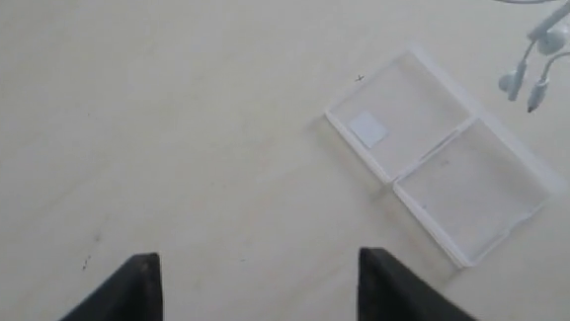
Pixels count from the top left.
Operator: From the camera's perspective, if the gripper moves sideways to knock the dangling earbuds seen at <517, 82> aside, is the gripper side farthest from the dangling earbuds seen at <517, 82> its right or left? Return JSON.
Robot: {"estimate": "left"}
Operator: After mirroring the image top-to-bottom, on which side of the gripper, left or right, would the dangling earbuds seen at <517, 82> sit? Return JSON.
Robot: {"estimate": "right"}
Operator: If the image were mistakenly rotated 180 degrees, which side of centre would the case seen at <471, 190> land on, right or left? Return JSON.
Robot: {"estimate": "left"}
